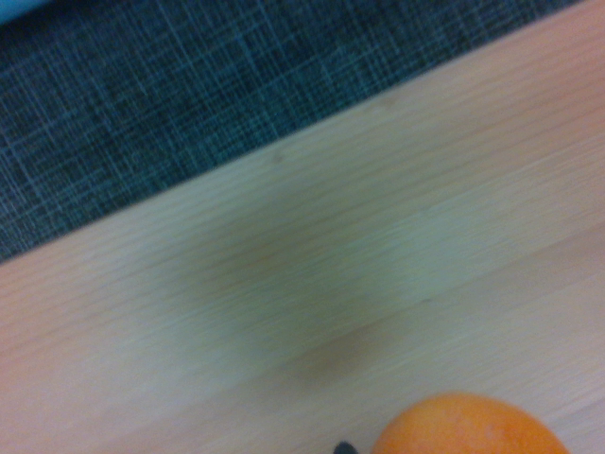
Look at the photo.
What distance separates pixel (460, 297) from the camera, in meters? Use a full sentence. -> The distance between the lens and pixel (460, 297) is 0.177 m.
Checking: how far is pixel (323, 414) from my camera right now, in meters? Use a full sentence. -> The camera's distance to pixel (323, 414) comes out to 0.179 m.
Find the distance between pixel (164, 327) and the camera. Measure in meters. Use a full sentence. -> Pixel (164, 327) appears at a camera distance of 0.174 m.
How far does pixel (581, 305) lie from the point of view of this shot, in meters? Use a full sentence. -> The camera is separated from pixel (581, 305) by 0.180 m.
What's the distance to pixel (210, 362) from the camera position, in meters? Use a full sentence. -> From the viewpoint of this photo, pixel (210, 362) is 0.177 m away.
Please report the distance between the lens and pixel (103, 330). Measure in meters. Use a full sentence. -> Pixel (103, 330) appears at a camera distance of 0.173 m.
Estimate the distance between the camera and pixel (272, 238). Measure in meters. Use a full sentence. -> Pixel (272, 238) has a depth from the camera of 0.173 m.
